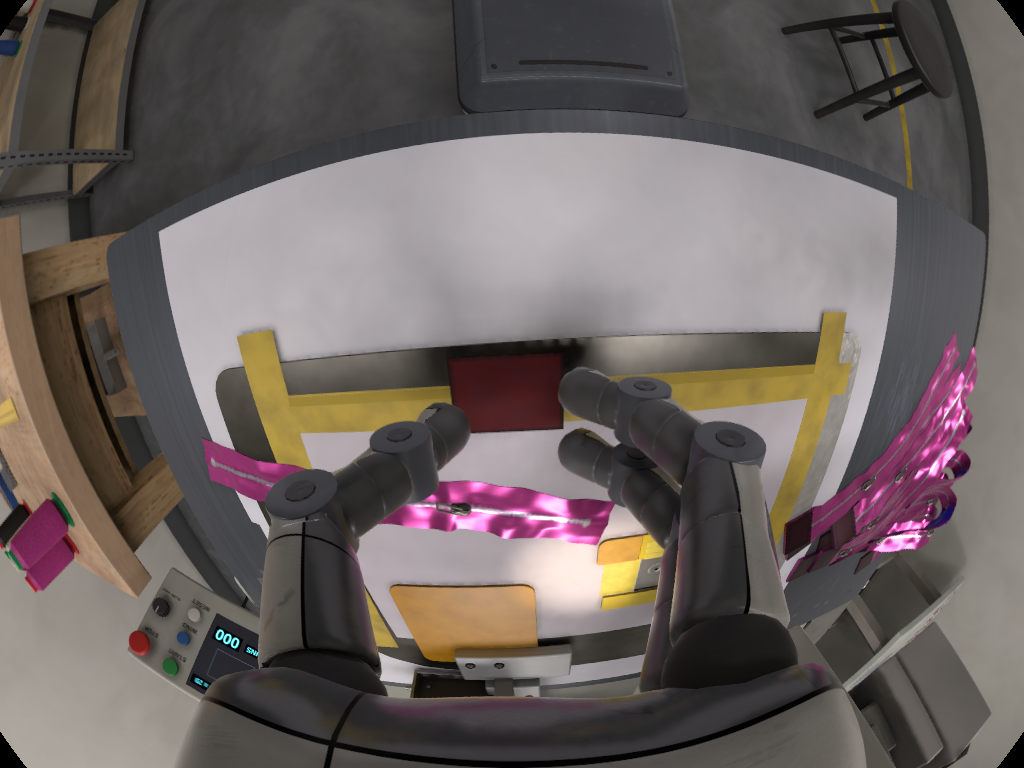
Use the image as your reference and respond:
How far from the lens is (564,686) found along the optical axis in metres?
0.276

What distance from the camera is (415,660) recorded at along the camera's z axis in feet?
0.812

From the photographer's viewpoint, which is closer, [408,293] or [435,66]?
[408,293]

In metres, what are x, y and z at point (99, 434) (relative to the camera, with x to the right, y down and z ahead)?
(-0.627, 0.077, 0.311)

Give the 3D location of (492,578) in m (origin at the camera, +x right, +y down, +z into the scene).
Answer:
(-0.011, 0.114, 0.198)

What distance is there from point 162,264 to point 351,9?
110.2 cm

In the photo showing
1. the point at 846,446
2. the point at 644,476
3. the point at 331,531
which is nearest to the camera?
the point at 331,531

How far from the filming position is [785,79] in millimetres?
639

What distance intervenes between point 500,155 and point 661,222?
6.5 cm

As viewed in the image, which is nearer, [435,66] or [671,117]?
[671,117]

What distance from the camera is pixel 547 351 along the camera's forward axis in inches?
5.71

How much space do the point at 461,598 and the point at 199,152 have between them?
1.365 m

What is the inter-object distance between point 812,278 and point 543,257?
0.431 feet

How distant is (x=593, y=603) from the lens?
21.1 cm

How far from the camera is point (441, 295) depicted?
13.7cm

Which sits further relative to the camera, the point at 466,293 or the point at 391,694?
the point at 391,694

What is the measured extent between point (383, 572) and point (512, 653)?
0.118 meters

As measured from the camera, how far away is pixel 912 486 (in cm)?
18.4

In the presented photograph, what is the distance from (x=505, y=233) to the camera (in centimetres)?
12.9

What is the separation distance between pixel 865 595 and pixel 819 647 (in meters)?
0.529

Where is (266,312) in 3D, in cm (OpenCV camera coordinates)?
(-10.8, -3.1, 13.7)

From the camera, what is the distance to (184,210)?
0.115 meters

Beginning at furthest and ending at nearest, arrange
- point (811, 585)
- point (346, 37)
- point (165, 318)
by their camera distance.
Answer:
point (346, 37)
point (811, 585)
point (165, 318)
